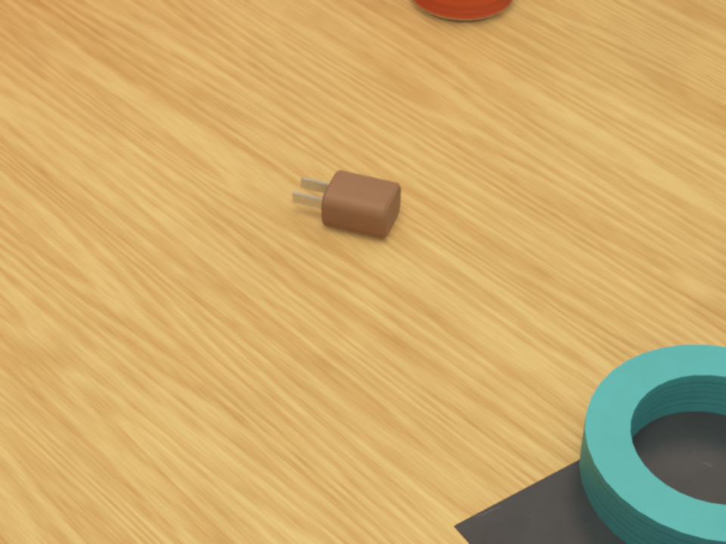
quick q: the charger at pixel (354, 202) under 0.59 m from the cam? Write 1 for yes and 0 for no. -> 0
Determine whether pixel (625, 539) is positioned at a distance of less than 1.4 m from the camera. Write 1 for yes and 0 for no. -> 1
Find the distance between pixel (631, 477) and the charger at pixel (354, 202). -> 0.219 m
